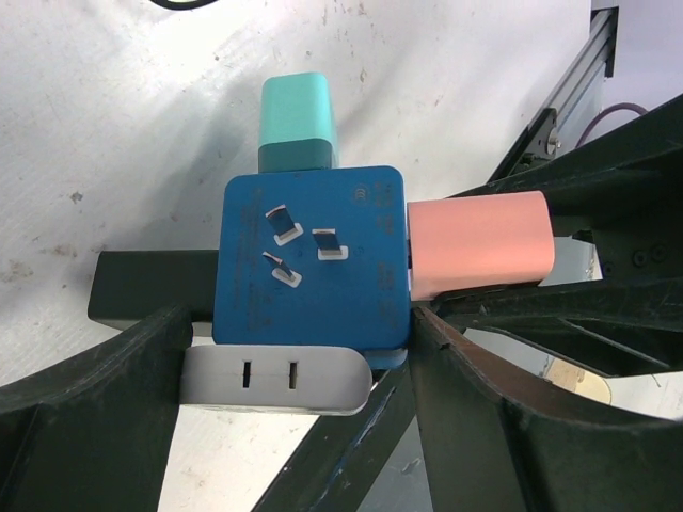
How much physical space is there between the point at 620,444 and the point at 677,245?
0.500 feet

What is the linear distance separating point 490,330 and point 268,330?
0.083m

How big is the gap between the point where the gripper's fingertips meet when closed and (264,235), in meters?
0.028

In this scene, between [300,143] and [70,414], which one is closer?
[70,414]

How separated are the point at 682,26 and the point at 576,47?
5.81 inches

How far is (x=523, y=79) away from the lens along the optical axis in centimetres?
45.1

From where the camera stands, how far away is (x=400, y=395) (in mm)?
408

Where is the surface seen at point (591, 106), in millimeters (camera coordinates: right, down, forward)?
(342, -205, 651)

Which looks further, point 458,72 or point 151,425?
point 458,72

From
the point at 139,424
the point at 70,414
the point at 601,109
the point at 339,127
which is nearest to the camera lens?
the point at 70,414

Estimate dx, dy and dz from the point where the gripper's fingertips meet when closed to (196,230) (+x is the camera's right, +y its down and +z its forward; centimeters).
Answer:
(-5.2, -3.0, 5.7)

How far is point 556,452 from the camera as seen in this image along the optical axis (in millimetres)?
57

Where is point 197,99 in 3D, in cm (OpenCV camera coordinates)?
(-6.0, -6.5, 19.0)

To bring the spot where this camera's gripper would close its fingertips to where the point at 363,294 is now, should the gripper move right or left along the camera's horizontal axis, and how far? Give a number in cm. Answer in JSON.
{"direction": "right", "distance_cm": 2.0}

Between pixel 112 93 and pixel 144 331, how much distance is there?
0.322ft

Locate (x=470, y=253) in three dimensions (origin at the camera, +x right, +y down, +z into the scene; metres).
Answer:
(0.039, -0.001, 0.144)

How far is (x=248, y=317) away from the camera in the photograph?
0.138 meters

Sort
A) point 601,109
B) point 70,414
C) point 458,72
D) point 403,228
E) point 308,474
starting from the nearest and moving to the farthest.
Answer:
point 70,414
point 403,228
point 308,474
point 458,72
point 601,109

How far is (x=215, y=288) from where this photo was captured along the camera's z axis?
0.484 feet

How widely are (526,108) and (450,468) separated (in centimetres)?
45.3

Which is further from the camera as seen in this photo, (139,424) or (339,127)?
(339,127)

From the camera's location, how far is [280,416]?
28.8 centimetres

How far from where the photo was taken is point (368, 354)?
0.135 meters

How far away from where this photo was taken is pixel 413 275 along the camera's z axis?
147mm

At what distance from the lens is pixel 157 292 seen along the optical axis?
150mm

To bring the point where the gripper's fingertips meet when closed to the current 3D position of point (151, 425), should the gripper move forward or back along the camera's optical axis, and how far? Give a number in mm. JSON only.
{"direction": "back", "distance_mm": 39}

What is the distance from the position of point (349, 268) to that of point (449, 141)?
259 mm
